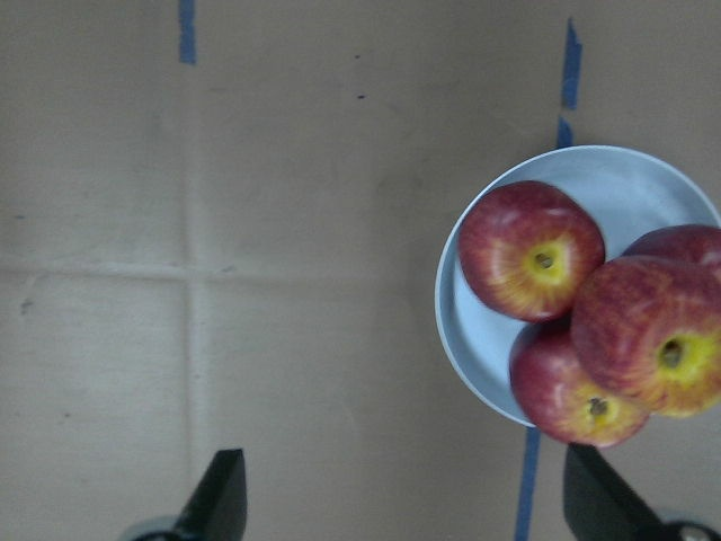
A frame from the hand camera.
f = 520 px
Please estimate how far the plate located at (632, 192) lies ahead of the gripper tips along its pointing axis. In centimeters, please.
17.1
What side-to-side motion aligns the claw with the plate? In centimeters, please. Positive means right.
15.5
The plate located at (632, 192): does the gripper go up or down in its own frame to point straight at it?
up
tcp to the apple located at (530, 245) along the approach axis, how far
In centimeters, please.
11.0
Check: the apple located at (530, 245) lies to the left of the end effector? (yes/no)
No.
